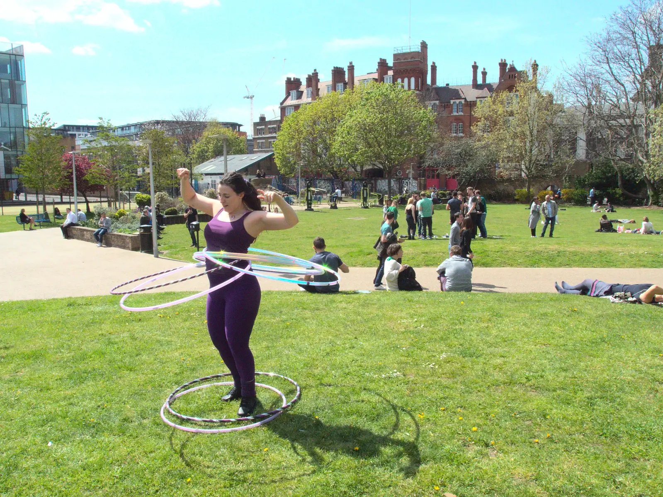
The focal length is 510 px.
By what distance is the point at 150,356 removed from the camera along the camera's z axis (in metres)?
6.23

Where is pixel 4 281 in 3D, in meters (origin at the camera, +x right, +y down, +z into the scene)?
(-8.66, 0.88, 13.40)

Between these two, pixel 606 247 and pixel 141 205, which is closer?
pixel 606 247

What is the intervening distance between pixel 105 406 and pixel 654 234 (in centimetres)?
2338

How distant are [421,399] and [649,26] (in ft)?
166

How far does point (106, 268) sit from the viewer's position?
604 inches

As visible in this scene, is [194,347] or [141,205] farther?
[141,205]

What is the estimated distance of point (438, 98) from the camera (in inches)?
2992

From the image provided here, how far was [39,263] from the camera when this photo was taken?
16.6 meters

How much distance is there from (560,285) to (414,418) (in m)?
7.88

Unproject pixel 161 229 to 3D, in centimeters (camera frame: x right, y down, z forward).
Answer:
(-858, -94, 2555)

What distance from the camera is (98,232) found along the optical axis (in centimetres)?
2144

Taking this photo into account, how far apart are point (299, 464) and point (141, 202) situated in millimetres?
32223

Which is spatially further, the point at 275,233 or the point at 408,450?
the point at 275,233

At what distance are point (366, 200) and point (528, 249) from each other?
2914 centimetres

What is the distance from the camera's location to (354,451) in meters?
4.11

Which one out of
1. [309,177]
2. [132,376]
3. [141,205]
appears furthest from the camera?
[309,177]

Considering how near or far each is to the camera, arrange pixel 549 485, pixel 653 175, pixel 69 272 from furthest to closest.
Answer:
1. pixel 653 175
2. pixel 69 272
3. pixel 549 485

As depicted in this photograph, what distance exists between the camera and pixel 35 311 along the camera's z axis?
8916mm

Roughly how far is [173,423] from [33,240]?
930 inches

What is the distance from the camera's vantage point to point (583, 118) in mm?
49708

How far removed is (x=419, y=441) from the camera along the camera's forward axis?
13.8ft

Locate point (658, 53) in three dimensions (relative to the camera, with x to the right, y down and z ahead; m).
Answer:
(28.06, -16.74, 43.46)
